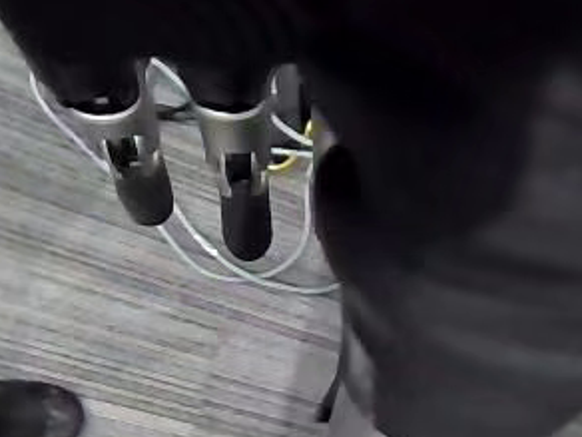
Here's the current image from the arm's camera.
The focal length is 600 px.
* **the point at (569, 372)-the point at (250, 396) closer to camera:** The point at (569, 372).
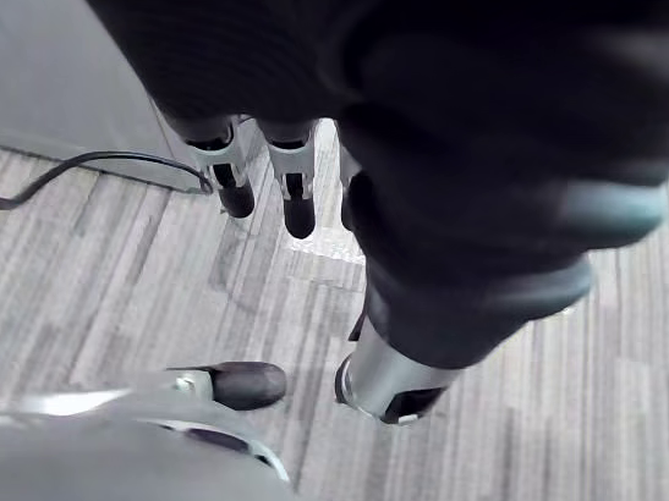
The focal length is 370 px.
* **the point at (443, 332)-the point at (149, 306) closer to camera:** The point at (443, 332).
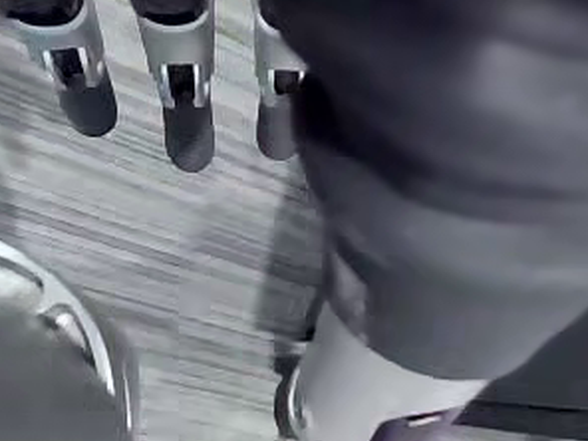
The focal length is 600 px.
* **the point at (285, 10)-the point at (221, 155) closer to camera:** The point at (285, 10).
